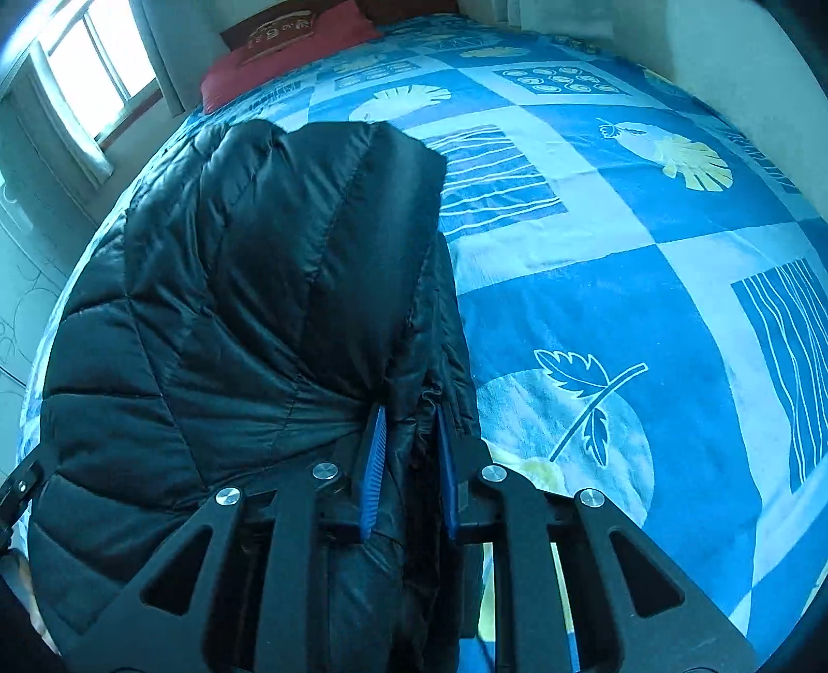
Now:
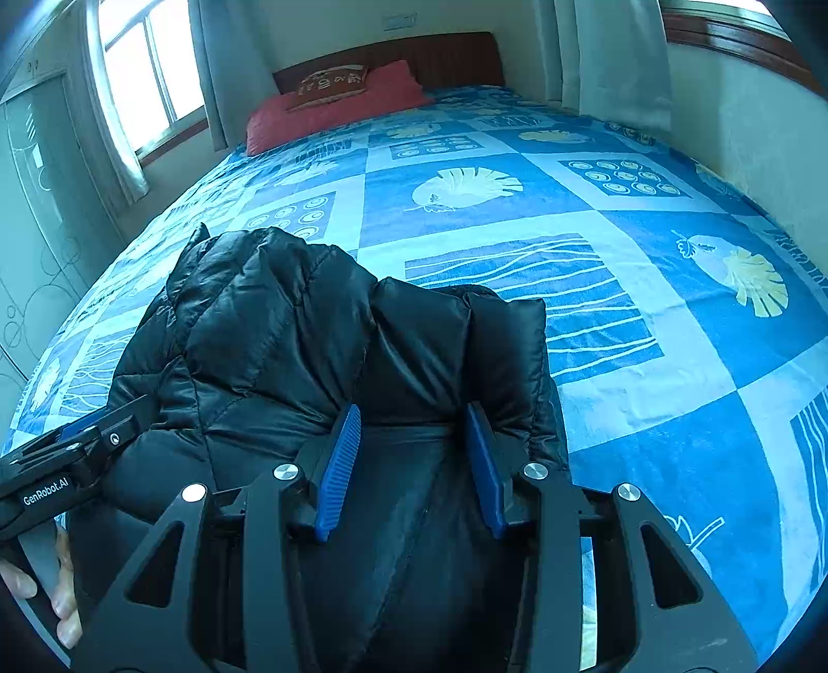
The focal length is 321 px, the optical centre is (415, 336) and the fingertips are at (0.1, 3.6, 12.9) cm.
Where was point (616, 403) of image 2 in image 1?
[512, 249]
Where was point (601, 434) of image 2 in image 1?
[496, 275]
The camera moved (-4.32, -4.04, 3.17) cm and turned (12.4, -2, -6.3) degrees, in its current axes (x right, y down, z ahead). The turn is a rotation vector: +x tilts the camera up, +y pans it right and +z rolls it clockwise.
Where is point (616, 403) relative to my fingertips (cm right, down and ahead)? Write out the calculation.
In image 1: (512, 249)
Lens distortion: too large to triangulate
Estimated depth ~ 14.4 cm
Right of the camera ~ 10.7 cm
Down from the camera ~ 3.6 cm
From the fingertips = (right, down, depth) - fingertips = (10.7, 3.6, 14.4) - (0.1, 3.6, 12.9) = (10.6, 0.0, 1.5) cm
Between the fingers? no
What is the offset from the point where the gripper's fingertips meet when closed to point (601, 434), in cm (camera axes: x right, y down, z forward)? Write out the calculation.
In image 1: (496, 275)
Lens distortion: too large to triangulate
Estimated depth ~ 13.6 cm
Right of the camera ~ 9.3 cm
Down from the camera ~ 4.9 cm
From the fingertips = (right, down, depth) - fingertips = (9.3, 4.9, 13.6) - (0.1, 3.6, 12.9) = (9.2, 1.3, 0.7) cm
Between the fingers? no
